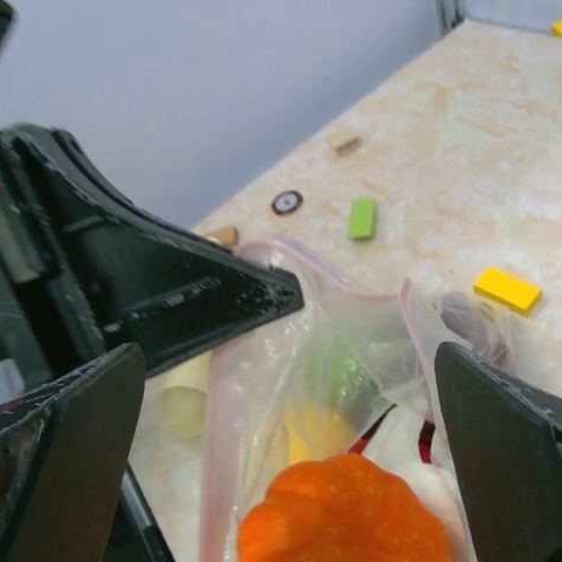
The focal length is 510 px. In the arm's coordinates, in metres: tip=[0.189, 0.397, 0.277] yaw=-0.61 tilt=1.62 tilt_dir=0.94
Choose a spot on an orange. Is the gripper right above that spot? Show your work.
Orange: pixel (345, 515)
Spot straight below the gripper: (353, 461)
Gap right in the image ≈ -0.003 m
Gap up in the image ≈ -0.022 m
Image right, in the arm's axes = (cos(yaw), sin(yaw)) = (cos(-0.61), sin(-0.61)) = (0.820, -0.573)
Image up, in the arm's axes = (-sin(yaw), cos(yaw)) = (0.573, 0.820)
Move = gap right × image right + gap up × image up = -0.003 × (0.820, -0.573) + (-0.022) × (0.573, 0.820) = (-0.015, -0.016) m
New position = tip + move = (0.189, 0.397) + (-0.015, -0.016) = (0.174, 0.381) m
Length of the move = √((-0.015)² + (-0.016)²) = 0.022 m
Lined up (within 0.02 m)? 0.022 ≥ 0.02, so no
